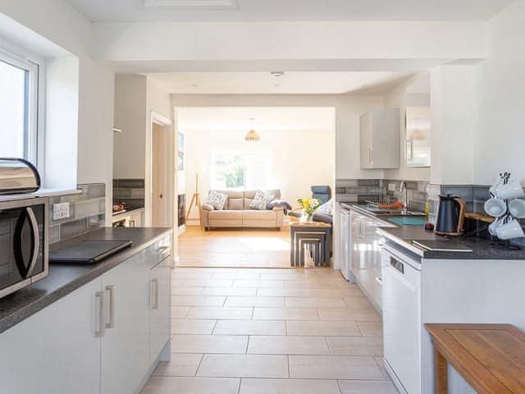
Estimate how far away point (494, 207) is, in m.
2.096
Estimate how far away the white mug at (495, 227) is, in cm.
207.4
